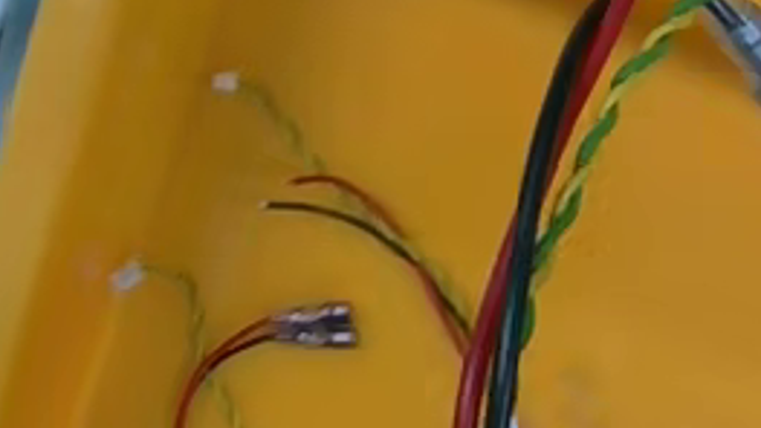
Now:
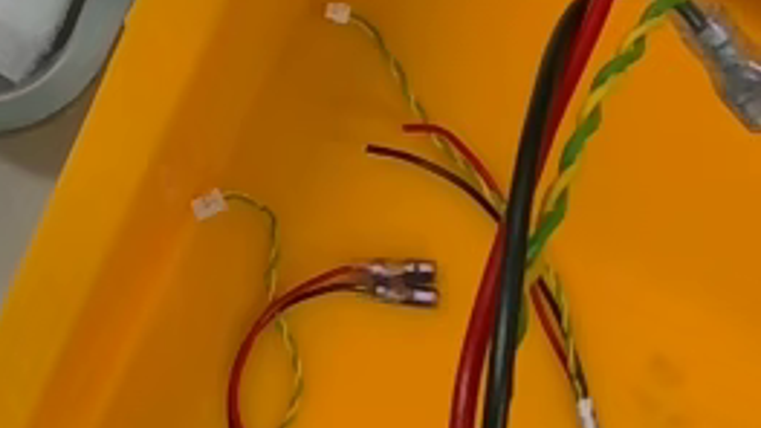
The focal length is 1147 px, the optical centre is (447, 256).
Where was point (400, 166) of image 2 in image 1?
[301, 217]
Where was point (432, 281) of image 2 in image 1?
[349, 322]
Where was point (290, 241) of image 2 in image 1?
[210, 302]
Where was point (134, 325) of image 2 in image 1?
[76, 399]
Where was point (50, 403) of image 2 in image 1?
out of view
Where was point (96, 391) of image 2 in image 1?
out of view
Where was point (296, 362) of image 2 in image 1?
[232, 415]
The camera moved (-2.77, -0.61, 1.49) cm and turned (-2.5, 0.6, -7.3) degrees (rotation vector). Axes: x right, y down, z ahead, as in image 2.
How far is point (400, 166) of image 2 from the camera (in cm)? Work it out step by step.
Same point in image 1: (301, 217)
Lens distortion: small
Without the rotation = (301, 217) rotated by (2.5, -0.6, 7.3) degrees = (298, 148)
Parallax in x = 298 − 400 = -102 px
Pixels from centre = 298 − 447 = -149 px
Depth = (focal length × move right − pixels from centre × move ahead) ÷ parallax = (1147 × (-2.77) − (-149) × 1.49) ÷ (-102) = (-3177.19 − (-222.01)) ÷ (-102) = -2955.18 ÷ (-102) = 29.0 cm
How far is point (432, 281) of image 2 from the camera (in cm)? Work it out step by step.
Same point in image 1: (349, 322)
Lens distortion: small
Without the rotation = (349, 322) rotated by (2.5, -0.6, 7.3) degrees = (333, 258)
Parallax in x = 333 − 432 = -99 px
Pixels from centre = 333 − 447 = -114 px
Depth = (focal length × move right − pixels from centre × move ahead) ÷ parallax = (1147 × (-2.77) − (-114) × 1.49) ÷ (-99) = (-3177.19 − (-169.86)) ÷ (-99) = -3007.33 ÷ (-99) = 30.4 cm
